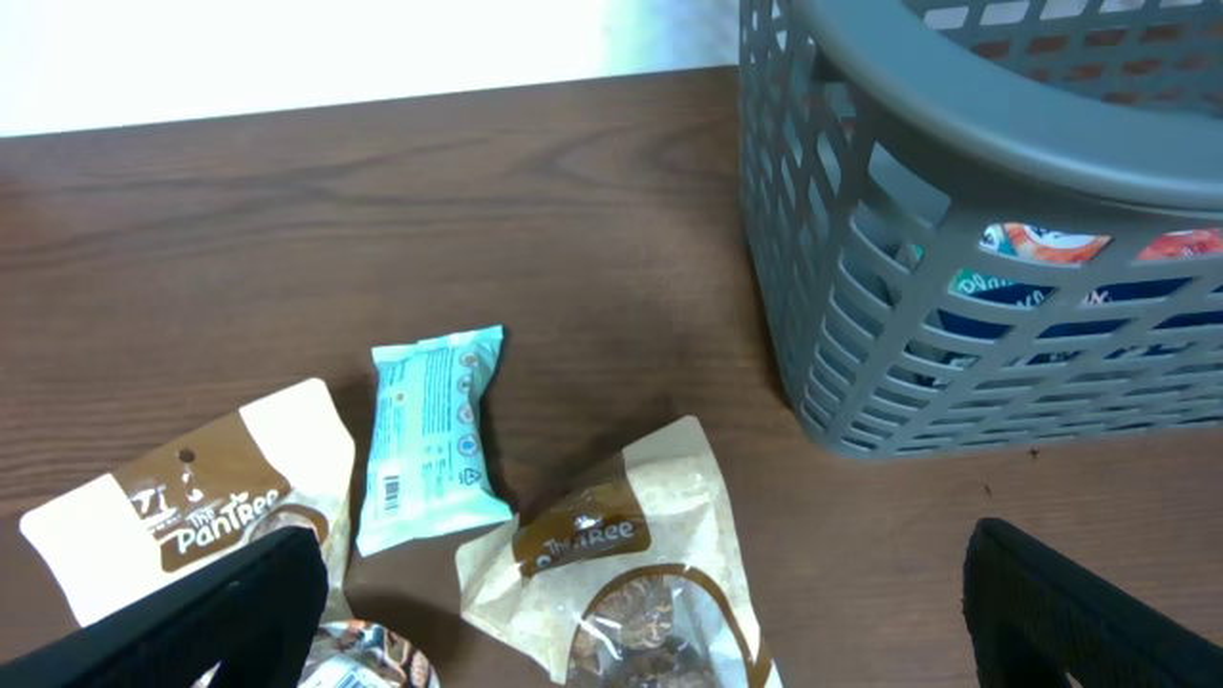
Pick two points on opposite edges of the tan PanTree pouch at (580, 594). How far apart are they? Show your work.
Real size ≈ 13.7 cm
Edges: (474, 625), (738, 550)
Apparent size = √((738 - 474)² + (625 - 550)²) = 274 px
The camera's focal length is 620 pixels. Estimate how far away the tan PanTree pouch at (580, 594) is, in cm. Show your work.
Distance = focal length × real size / apparent size = 620 × 13.7 / 274 = 31.0 cm
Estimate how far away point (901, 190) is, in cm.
16.9
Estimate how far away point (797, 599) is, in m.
0.33
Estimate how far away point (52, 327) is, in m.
0.45
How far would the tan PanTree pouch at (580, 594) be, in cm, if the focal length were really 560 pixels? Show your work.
Distance = focal length × real size / apparent size = 560 × 13.7 / 274 = 28.0 cm
